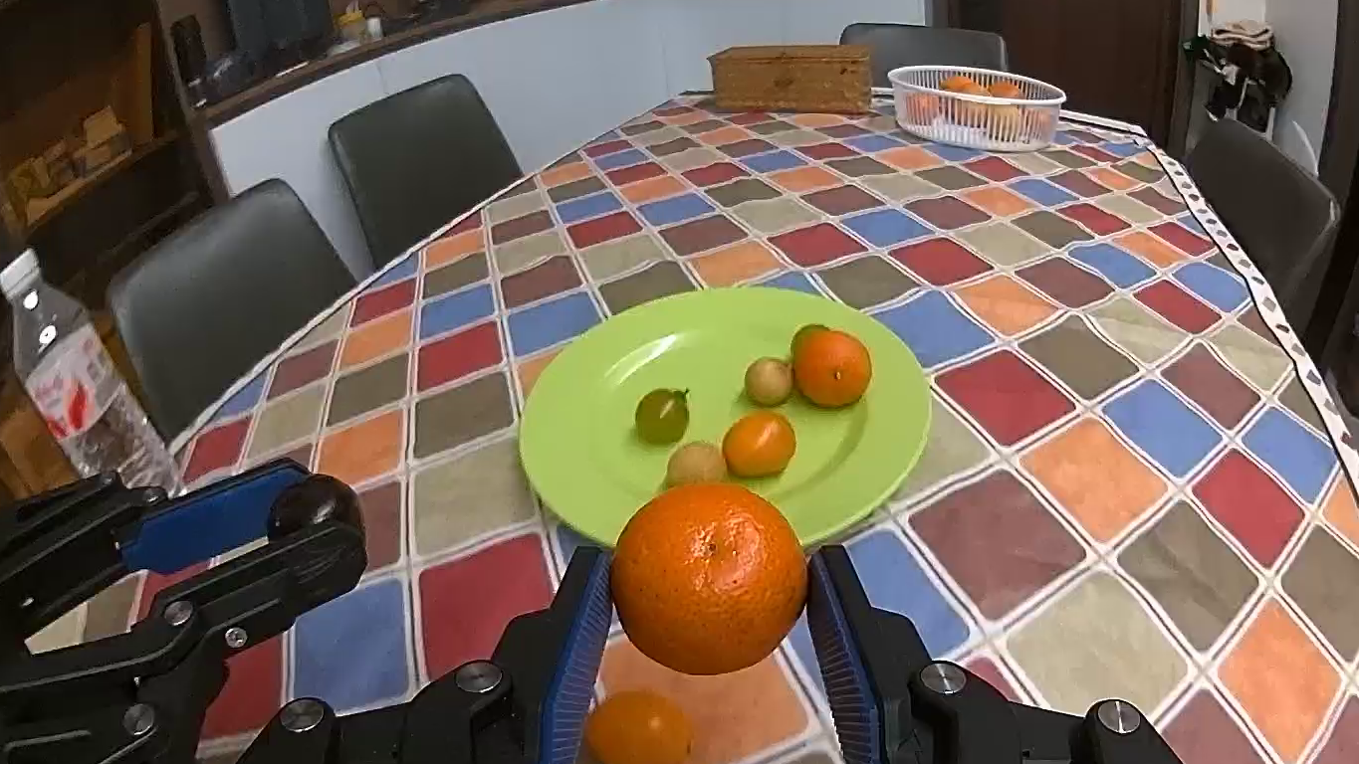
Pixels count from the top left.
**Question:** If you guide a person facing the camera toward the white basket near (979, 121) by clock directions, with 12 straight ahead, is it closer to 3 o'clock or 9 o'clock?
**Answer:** 9 o'clock

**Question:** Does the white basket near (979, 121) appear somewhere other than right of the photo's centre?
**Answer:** no

